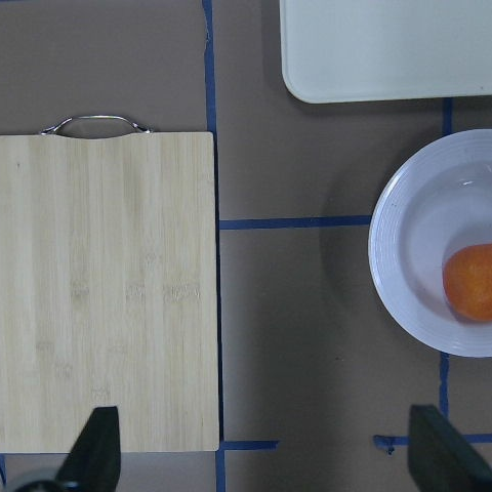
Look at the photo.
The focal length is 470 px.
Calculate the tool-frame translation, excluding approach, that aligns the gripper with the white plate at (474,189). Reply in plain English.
It's 24.2 cm right and 8.3 cm up.

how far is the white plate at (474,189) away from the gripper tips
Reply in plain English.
Roughly 41.7 cm.

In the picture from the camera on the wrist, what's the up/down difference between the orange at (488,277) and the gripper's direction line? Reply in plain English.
Estimate: 0.2 cm up.

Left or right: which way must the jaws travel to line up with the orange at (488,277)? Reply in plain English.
My answer: right.

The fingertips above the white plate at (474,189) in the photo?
No.

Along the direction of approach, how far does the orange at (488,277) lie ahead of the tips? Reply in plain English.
The orange at (488,277): 27.1 cm.

